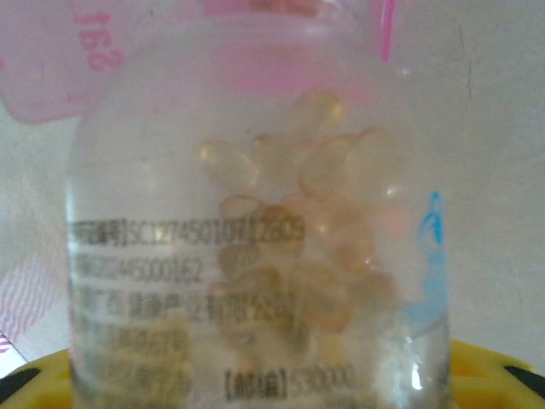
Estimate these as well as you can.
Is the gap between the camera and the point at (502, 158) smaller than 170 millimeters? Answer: yes
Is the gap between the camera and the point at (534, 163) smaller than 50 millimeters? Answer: no
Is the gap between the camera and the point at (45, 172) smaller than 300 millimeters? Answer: yes
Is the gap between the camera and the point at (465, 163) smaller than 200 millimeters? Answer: yes
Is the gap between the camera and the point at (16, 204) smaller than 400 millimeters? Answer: yes
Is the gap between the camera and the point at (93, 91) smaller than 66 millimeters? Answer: no
